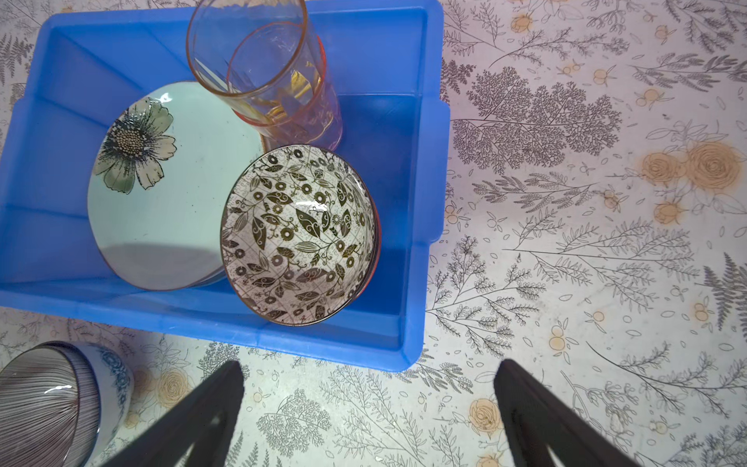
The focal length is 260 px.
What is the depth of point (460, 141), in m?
0.271
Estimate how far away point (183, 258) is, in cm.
25.9
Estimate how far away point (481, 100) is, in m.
0.274
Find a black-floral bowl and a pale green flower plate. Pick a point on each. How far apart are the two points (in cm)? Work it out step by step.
Black-floral bowl: pixel (299, 226), depth: about 23.2 cm
Pale green flower plate: pixel (177, 146), depth: about 28.2 cm
Difference in the image plane: about 16.5 cm
Depth difference = 28.2 - 23.2 = 5.0 cm
Total distance = sqrt(difference in the image plane^2 + depth difference^2) = sqrt(16.5^2 + 5.0^2) = 17.2 cm
